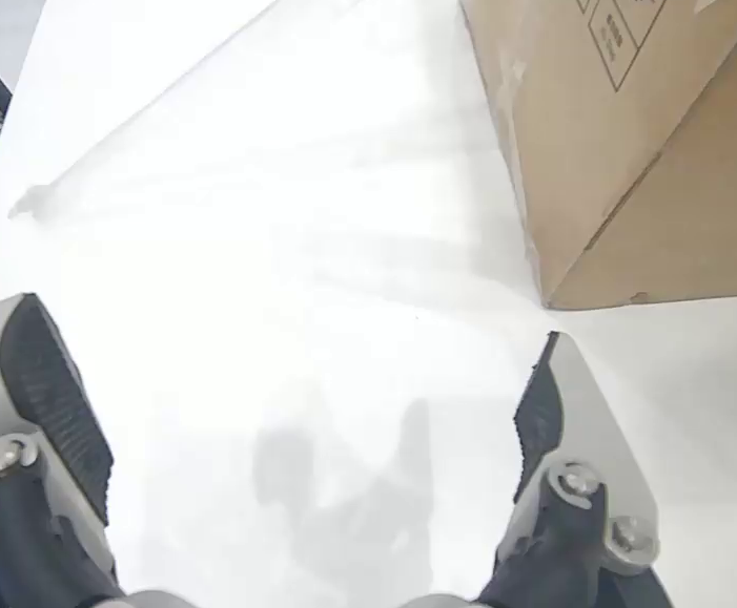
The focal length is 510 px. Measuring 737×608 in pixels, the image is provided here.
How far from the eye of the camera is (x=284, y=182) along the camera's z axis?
0.29 metres

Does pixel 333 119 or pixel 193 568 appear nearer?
pixel 193 568

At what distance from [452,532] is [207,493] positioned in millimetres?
105

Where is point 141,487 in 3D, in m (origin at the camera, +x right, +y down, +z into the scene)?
(-0.102, 0.084, 0.213)

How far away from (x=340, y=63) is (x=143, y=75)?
137 millimetres

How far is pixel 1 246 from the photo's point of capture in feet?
0.87

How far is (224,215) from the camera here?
27.6 centimetres

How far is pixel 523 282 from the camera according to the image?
0.26m

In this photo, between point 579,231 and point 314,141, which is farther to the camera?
point 314,141

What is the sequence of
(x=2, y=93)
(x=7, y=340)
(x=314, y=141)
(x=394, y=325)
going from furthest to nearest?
1. (x=2, y=93)
2. (x=314, y=141)
3. (x=394, y=325)
4. (x=7, y=340)

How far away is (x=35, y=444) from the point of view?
0.08 metres

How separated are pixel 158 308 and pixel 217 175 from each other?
8.9 cm

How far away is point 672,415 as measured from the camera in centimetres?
23.1

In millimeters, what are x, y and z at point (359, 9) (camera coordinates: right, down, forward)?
(-6, -205, 350)

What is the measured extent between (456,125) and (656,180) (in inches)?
6.12

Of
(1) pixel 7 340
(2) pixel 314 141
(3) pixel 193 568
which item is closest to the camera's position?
(1) pixel 7 340

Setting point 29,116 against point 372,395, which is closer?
point 372,395

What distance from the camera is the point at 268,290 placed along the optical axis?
0.839 feet

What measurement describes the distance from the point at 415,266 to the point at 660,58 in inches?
5.40

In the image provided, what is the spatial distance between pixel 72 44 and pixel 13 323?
360 mm

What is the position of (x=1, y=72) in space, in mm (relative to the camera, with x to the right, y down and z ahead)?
(-995, -638, 1216)

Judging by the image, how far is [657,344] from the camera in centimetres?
24.4

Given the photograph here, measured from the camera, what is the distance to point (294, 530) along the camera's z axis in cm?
20.8
